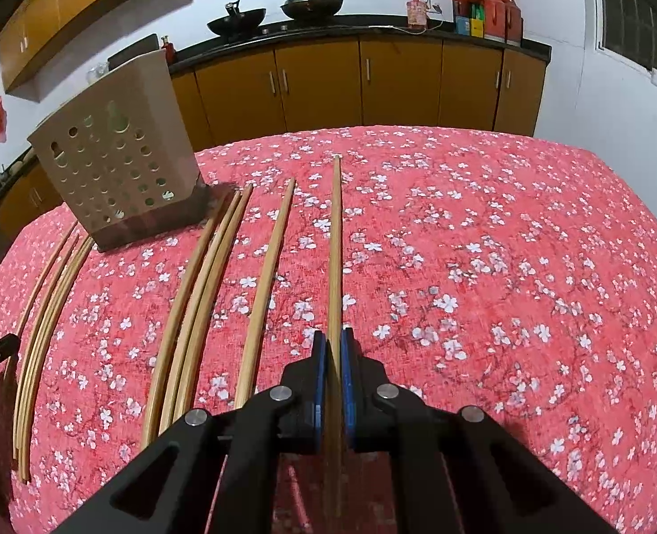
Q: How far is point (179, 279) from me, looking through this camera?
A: 6.7 inches.
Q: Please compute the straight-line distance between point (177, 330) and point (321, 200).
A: 5.5 inches.
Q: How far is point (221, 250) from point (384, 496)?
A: 6.8 inches.
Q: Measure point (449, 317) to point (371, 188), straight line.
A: 5.0 inches.
